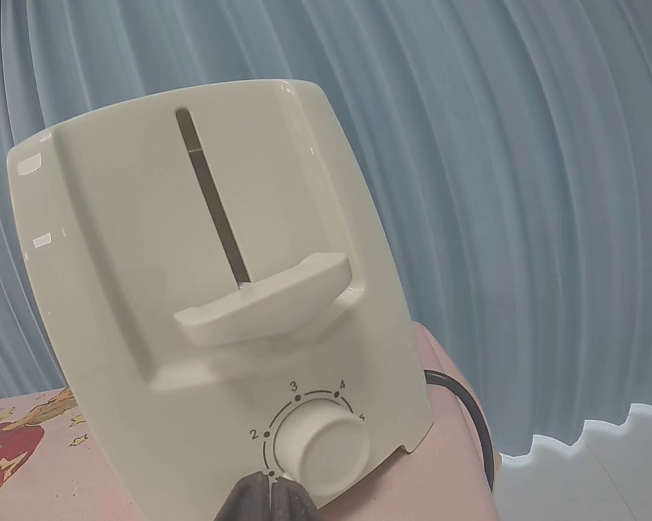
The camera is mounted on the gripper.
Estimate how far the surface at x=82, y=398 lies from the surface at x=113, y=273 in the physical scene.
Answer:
They're about 0.036 meters apart.
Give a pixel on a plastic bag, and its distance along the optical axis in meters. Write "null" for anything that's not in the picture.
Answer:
null
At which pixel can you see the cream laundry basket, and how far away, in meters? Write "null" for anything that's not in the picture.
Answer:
null
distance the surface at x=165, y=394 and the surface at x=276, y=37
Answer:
0.831 meters
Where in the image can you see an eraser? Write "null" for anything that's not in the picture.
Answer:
null
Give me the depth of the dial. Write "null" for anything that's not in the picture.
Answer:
The depth is 0.082 meters.
